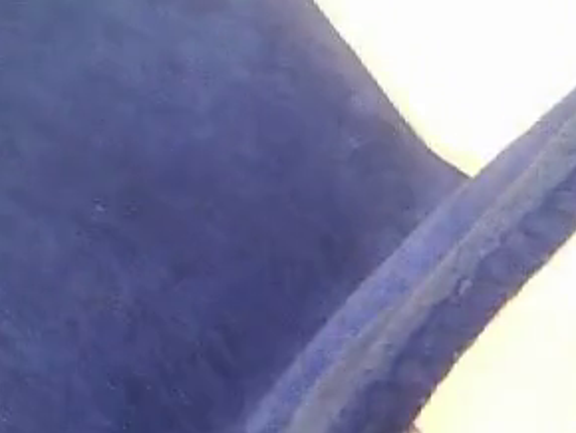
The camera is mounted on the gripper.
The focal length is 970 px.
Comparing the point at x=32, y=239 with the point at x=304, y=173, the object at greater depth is the point at x=304, y=173.
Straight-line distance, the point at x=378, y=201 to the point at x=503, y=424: 11.5 cm.
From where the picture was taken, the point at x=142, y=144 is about 39.8 cm away.
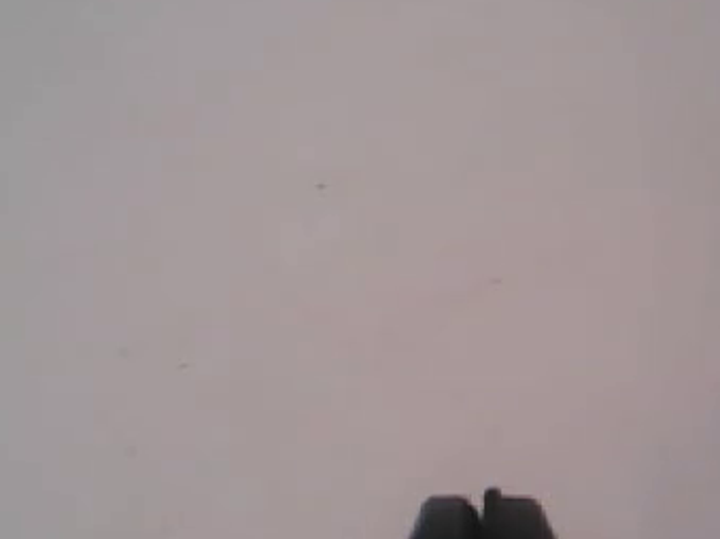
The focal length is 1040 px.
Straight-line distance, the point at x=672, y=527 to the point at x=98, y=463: 14.0 cm.
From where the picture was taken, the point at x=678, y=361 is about 26.3 cm away.
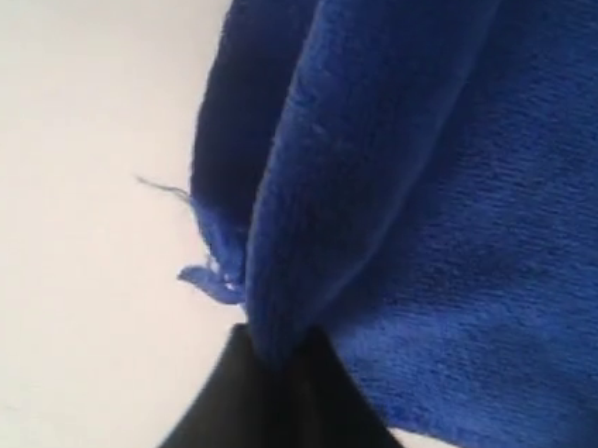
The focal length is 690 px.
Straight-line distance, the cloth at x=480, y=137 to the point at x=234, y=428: 10.9 cm.
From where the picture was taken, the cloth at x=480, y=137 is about 16.9 cm away.
